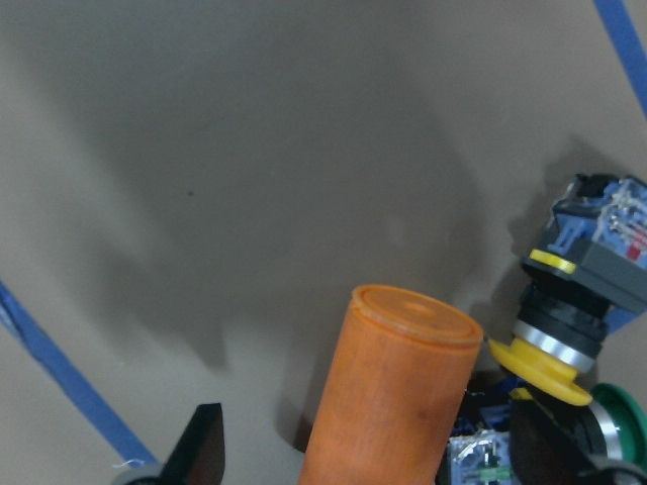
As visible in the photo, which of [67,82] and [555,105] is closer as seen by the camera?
[67,82]

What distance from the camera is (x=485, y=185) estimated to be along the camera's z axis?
18.0 cm

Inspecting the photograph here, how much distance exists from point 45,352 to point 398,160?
14.9cm

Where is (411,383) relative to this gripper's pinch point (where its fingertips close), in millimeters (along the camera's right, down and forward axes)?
(14, -14, -13)

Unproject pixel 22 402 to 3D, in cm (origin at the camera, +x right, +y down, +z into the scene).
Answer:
(-11.5, 6.0, 17.7)

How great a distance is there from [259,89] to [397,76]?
0.162 ft

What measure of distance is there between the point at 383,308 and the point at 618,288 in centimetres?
8.5

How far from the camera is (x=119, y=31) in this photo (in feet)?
0.507

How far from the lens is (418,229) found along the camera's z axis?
180 millimetres

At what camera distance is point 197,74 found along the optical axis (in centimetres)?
16.0

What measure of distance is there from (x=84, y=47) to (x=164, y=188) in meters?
0.052

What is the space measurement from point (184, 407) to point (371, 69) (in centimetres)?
14.7

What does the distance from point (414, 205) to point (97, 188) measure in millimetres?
115

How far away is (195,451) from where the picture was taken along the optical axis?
118 mm

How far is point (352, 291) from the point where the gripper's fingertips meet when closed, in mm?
45

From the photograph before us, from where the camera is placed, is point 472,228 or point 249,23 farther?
point 472,228

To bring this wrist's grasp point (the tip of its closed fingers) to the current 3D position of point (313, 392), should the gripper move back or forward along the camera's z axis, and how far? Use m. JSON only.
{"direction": "forward", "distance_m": 0.029}

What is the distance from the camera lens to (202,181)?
167 mm

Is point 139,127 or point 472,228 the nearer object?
point 139,127

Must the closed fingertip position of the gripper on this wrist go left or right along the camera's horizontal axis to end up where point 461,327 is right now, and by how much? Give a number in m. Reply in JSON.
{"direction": "right", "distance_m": 0.033}

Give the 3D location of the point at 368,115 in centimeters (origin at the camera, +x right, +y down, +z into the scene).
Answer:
(1.5, -4.6, 16.9)

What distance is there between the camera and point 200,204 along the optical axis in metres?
0.169

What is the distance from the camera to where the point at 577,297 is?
6.62 inches

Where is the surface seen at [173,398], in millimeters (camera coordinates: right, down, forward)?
(-60, 60, 183)

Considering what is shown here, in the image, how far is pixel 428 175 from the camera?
176 millimetres
